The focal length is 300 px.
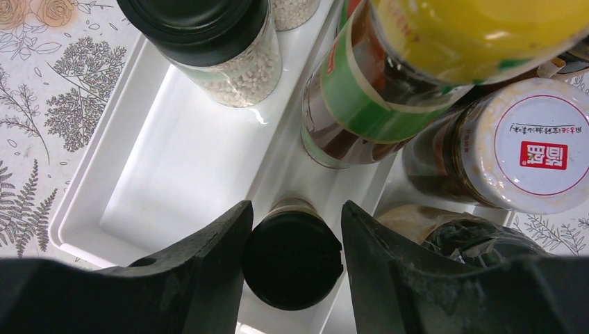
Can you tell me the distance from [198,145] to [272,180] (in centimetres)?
6.3

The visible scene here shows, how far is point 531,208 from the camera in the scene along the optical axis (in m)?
0.131

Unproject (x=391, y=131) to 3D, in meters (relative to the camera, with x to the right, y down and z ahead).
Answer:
(0.027, -0.011, 0.088)

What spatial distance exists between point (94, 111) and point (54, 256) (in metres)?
0.117

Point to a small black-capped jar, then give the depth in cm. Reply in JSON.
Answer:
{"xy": [292, 261], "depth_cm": 11.9}

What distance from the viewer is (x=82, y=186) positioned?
0.638 feet

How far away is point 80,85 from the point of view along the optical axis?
23.4 centimetres

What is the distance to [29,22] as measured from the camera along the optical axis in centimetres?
23.6

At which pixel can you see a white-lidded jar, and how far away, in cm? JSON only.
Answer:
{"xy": [535, 146], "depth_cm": 13.0}

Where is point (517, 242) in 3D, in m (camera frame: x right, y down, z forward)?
(0.087, 0.028, 0.117)

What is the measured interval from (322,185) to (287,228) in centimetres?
11.0

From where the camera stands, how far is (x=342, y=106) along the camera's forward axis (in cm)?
8.9

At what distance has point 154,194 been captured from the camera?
0.749 ft

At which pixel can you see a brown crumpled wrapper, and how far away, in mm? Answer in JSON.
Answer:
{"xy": [444, 229], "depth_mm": 133}

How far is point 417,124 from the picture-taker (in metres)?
0.082

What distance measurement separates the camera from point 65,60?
0.770ft

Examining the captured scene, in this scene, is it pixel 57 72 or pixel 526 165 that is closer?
pixel 526 165

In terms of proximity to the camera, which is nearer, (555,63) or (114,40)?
(555,63)

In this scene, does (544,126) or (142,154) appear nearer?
(544,126)

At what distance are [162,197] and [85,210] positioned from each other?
5.0cm
